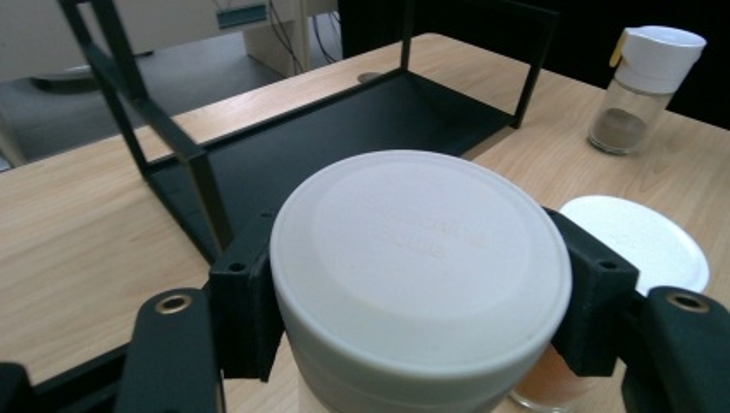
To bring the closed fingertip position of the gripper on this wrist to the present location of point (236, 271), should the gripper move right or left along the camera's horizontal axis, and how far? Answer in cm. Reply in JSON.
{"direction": "left", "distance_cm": 3.5}

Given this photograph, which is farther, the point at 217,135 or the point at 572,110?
the point at 572,110

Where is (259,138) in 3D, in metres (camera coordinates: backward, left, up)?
(-0.468, 0.133, 0.086)

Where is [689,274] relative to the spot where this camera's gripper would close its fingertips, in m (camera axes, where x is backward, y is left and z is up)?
(-0.059, -0.141, -0.024)

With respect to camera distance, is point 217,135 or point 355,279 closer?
point 355,279

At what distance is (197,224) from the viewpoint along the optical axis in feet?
1.166

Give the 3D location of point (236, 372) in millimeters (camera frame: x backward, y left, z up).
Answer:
(-74, 26, -33)

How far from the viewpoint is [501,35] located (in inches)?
38.92

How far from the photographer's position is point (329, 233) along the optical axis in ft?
0.242

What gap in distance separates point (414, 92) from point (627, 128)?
28.9cm

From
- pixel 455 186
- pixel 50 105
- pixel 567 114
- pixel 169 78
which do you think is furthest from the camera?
pixel 169 78

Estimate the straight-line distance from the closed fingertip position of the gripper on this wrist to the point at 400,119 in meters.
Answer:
0.425

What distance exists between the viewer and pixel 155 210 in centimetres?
38.8

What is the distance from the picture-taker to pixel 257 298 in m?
0.071

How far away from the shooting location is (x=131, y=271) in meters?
0.331

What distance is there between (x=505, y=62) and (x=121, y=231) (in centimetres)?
69.2

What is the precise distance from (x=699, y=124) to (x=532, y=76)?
297 mm

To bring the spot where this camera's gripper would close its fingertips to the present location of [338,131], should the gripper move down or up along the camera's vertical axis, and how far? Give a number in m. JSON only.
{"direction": "up", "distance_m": 0.106}

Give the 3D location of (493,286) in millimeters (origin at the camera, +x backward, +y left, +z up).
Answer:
(-66, -23, -14)

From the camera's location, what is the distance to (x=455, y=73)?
2.211 feet

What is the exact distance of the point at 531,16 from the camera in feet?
1.467

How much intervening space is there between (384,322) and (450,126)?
18.78 inches

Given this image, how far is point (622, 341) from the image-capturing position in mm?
70

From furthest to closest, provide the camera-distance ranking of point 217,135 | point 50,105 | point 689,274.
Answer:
1. point 50,105
2. point 217,135
3. point 689,274

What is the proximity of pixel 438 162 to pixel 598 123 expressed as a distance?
49.6 cm

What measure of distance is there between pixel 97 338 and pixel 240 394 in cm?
12.7
